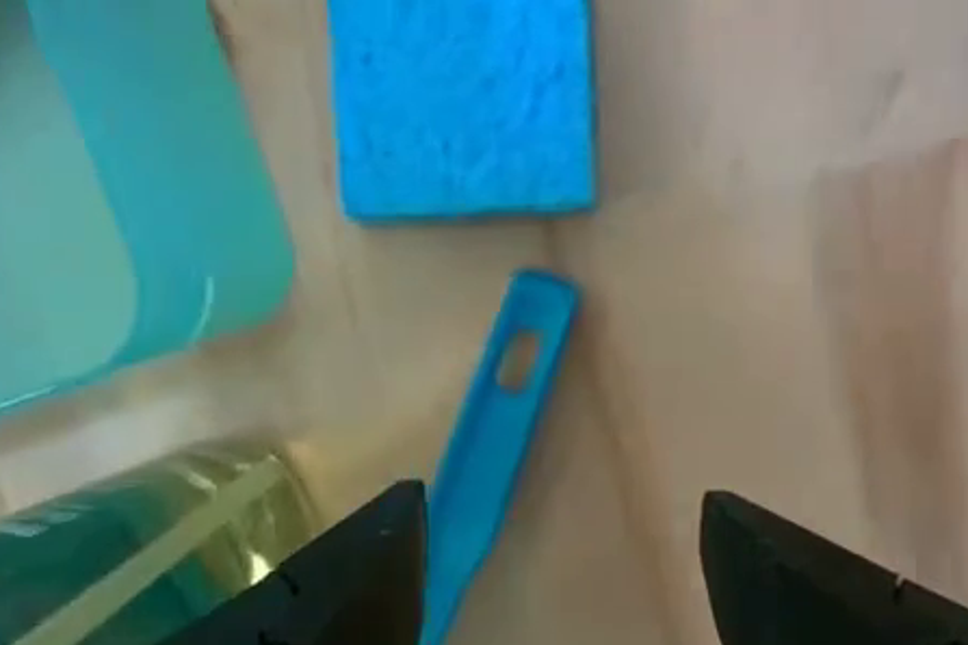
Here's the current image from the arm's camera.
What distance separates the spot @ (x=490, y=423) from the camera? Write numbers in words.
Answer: One hundred eighty-six millimetres.
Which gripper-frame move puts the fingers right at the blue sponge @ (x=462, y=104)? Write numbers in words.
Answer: Twenty-one millimetres to the left, sixty-three millimetres up, eighty-one millimetres forward.
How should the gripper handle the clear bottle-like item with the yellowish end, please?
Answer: Grip gently, without squeezing hard
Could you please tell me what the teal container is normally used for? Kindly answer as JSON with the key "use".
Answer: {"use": "holding or storing things"}
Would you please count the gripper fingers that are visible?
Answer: Two gripper fingers
